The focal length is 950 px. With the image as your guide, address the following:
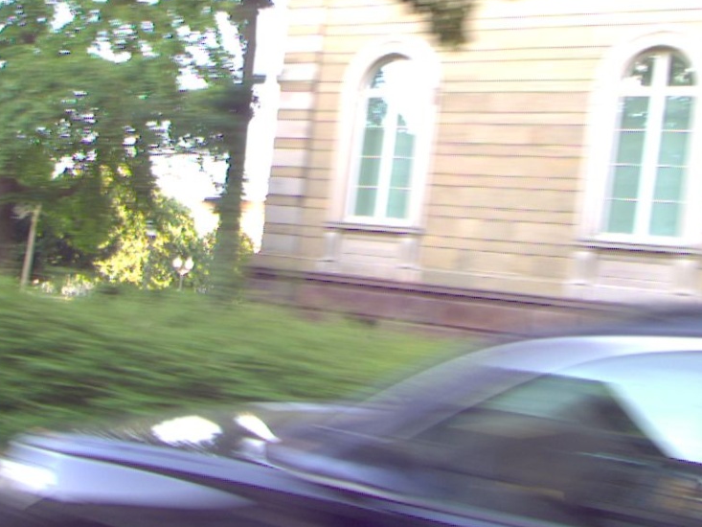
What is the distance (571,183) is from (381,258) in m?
3.92

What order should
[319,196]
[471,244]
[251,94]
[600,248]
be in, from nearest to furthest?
[251,94] → [600,248] → [471,244] → [319,196]

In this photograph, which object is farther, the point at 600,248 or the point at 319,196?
the point at 319,196

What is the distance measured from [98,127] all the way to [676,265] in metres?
9.75

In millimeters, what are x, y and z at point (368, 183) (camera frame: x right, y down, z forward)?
(398, -1864, 23299)

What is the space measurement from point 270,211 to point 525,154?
5501mm

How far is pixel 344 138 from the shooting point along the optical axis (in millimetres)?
19557

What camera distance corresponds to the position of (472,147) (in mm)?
18318

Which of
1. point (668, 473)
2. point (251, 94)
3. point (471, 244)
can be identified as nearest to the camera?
point (668, 473)

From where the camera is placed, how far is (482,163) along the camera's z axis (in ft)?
59.6

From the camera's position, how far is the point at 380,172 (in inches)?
901

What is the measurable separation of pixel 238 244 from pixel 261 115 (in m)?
1.03

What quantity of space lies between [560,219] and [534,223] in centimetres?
48

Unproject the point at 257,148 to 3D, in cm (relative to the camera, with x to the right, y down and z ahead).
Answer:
(-77, -89, 773)

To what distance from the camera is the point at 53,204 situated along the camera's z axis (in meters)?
17.4

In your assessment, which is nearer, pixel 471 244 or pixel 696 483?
pixel 696 483

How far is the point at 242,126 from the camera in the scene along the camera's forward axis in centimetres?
742

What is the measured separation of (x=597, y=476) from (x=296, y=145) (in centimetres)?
1705

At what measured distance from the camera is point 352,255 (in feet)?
63.1

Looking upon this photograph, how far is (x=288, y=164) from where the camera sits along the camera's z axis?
20.1 m

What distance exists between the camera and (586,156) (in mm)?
17274

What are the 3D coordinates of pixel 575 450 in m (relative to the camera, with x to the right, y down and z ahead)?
(0.81, 0.65, 3.41)

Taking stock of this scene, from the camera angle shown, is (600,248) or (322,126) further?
(322,126)
